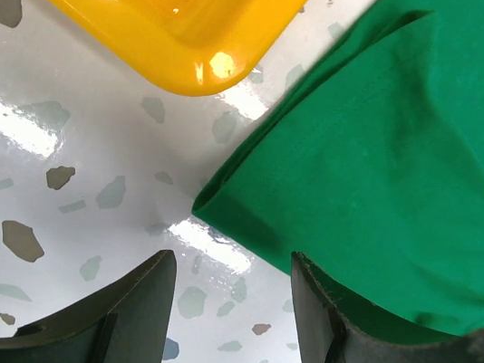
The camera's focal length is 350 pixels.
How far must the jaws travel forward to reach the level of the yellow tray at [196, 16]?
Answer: 6.0 centimetres from the fingertips.
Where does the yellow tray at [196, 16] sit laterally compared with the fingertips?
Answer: 1.2 centimetres to the left, more or less.
